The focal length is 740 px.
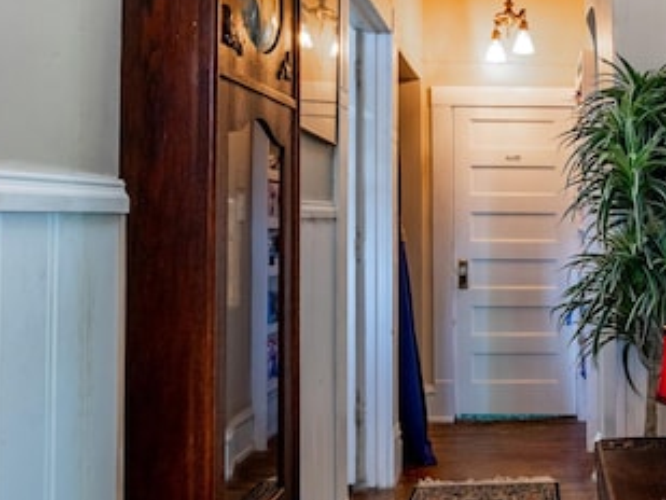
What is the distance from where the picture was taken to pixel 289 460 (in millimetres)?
1839

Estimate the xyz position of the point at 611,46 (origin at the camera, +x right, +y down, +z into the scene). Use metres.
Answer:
(1.06, -0.77, 2.80)

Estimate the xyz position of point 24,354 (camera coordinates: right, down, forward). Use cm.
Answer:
(-41, 14, 104)

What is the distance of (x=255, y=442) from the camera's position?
163 centimetres

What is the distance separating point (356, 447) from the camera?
391 centimetres

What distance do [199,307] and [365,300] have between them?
263cm

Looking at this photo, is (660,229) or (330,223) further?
(330,223)

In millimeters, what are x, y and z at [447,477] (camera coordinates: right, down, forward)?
(638, 1272, 4011)

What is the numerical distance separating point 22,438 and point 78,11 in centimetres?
63

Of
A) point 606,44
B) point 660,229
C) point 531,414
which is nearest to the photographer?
point 660,229

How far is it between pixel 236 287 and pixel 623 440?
127 centimetres

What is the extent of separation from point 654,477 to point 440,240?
3.98m

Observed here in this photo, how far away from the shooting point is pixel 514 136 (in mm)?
5594

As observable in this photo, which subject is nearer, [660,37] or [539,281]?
[660,37]

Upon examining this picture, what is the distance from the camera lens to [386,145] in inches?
156

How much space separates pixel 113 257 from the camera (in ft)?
4.18

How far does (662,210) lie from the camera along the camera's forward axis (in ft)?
7.02

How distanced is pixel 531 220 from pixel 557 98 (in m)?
0.93

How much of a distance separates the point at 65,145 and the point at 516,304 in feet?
15.6

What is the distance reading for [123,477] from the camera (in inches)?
51.4

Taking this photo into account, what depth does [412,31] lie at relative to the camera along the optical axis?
515 centimetres

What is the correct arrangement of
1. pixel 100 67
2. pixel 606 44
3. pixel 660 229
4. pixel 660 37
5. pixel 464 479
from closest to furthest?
1. pixel 100 67
2. pixel 660 229
3. pixel 660 37
4. pixel 606 44
5. pixel 464 479

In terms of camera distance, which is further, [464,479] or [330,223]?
[464,479]
